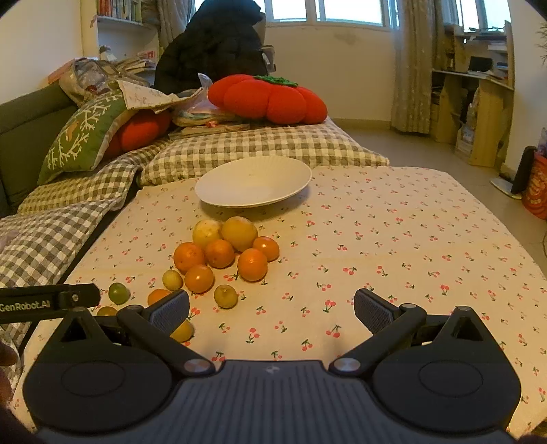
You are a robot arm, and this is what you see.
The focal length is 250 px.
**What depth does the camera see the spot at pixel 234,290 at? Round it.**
0.27m

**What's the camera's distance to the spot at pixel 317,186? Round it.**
0.49m

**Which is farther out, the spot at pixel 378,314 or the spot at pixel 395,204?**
the spot at pixel 395,204

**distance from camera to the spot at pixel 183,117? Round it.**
0.75m

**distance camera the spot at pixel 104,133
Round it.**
0.54m

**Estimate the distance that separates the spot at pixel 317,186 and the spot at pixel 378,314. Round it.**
0.42m

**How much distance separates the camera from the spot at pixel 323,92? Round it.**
2.16m

